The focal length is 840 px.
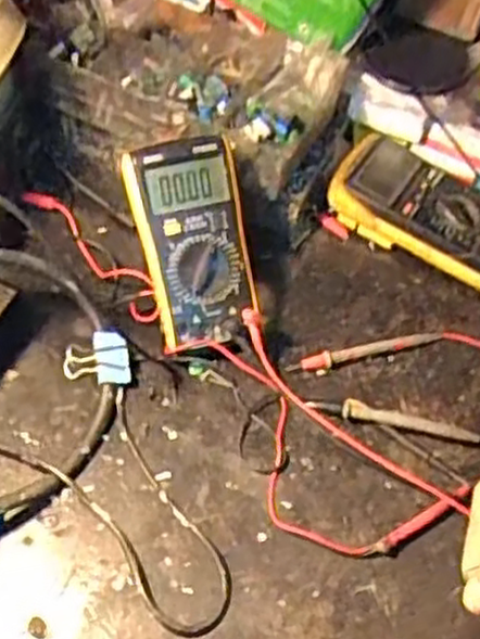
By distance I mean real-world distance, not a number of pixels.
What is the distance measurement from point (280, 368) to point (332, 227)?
0.171 m

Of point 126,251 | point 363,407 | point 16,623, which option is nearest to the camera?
point 16,623

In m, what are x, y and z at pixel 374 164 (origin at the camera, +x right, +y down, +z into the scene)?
(0.123, -0.140, 0.798)

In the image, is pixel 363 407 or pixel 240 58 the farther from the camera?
pixel 240 58

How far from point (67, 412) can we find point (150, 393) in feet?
0.224

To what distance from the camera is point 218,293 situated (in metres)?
0.692

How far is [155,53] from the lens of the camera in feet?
2.627

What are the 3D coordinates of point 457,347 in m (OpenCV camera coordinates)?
(0.189, 0.026, 0.736)

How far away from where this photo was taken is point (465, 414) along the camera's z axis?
0.694 meters

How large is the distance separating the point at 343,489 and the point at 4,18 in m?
0.438

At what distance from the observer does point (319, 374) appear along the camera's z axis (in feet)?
2.322

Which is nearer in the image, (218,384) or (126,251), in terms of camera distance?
(218,384)

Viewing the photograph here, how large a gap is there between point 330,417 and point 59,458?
0.716 ft

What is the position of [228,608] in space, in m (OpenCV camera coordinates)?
(-0.008, 0.205, 0.579)

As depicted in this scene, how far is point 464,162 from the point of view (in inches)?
32.55

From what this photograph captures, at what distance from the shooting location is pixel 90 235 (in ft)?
2.617

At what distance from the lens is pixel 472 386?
71.2cm

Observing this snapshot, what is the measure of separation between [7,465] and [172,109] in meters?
0.327

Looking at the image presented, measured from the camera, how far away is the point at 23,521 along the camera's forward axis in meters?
0.611

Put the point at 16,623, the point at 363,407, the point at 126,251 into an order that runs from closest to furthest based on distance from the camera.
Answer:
the point at 16,623 → the point at 363,407 → the point at 126,251

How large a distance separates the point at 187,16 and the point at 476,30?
0.273 m

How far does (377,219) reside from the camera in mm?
769

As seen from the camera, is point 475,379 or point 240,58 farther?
point 240,58
